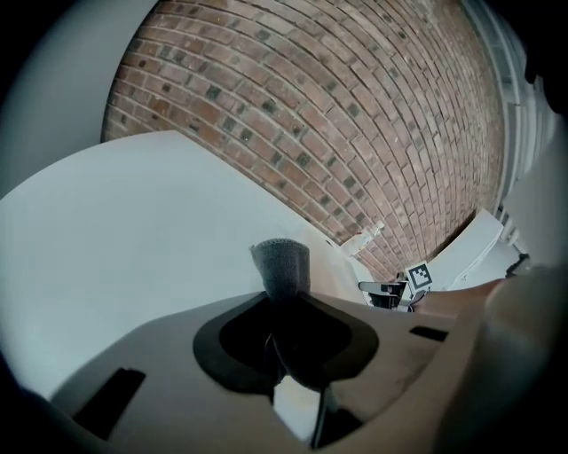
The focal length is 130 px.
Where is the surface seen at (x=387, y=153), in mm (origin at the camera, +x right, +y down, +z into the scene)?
(400, -281, 397)

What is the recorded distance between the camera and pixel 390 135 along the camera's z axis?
35.3 centimetres

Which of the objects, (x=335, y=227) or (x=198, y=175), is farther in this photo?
(x=335, y=227)

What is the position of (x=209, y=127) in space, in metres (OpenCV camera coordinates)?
(-0.238, -0.325, 0.342)

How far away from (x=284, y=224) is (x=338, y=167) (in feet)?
0.95

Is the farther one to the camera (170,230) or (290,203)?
(290,203)

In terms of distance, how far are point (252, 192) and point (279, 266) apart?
1.146 feet

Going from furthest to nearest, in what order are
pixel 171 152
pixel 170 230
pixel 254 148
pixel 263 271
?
1. pixel 254 148
2. pixel 171 152
3. pixel 170 230
4. pixel 263 271

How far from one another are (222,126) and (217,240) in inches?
14.83

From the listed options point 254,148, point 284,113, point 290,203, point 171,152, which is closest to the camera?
point 171,152

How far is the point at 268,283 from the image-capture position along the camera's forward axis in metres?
0.09

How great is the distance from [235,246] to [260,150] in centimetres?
33.5

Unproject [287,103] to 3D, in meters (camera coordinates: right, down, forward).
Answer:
(0.016, -0.371, 0.315)

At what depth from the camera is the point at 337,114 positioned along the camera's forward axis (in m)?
0.33

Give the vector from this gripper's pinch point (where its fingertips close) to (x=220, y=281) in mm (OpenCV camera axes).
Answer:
(-97, 25, 66)

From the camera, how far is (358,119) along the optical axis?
1.098 feet

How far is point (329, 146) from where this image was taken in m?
0.40

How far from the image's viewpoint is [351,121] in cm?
34.2

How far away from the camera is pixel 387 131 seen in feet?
1.14

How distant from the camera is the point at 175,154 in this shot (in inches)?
10.51

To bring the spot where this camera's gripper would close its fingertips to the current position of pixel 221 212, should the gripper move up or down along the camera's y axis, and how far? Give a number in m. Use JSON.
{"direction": "up", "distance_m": 0.085}

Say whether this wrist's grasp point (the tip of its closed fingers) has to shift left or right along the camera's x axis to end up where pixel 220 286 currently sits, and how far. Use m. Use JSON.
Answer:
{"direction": "left", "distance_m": 0.096}

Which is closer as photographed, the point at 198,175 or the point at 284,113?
the point at 198,175

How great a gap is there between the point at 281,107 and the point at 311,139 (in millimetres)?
135

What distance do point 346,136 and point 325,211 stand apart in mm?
300

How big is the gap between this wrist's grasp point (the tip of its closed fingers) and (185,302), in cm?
12.7

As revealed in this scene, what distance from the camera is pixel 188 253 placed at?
168 mm
